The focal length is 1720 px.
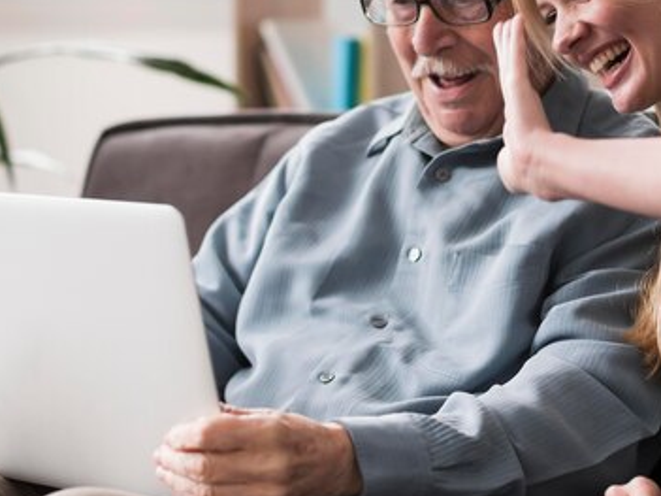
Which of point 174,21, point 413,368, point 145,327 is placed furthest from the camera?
point 174,21

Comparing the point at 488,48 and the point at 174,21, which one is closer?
the point at 488,48

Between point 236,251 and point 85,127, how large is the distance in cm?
238

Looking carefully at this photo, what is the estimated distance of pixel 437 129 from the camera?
1892 millimetres

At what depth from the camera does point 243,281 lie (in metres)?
2.00

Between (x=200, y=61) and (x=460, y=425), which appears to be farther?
(x=200, y=61)

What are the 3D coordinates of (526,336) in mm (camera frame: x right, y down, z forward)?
(195, 88, 1702)

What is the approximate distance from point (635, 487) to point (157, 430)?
428mm

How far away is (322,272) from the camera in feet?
6.14

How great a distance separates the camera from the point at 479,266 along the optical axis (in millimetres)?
1762

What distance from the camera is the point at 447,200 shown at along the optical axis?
1.84 m

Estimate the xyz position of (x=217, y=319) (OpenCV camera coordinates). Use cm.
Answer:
(-13, 8, 199)

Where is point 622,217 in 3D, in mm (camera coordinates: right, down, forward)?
(296, -30, 1729)

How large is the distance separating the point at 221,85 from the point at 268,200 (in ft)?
3.95

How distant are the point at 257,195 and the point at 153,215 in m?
0.66

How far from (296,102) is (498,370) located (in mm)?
2031

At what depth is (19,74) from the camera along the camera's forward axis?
4.23m

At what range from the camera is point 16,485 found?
1694 mm

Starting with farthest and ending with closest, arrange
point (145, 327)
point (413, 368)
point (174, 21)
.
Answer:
1. point (174, 21)
2. point (413, 368)
3. point (145, 327)

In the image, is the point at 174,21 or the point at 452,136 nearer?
the point at 452,136

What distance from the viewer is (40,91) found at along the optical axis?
426cm

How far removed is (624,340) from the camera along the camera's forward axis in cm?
165

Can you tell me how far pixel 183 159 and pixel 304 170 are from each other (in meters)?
0.32
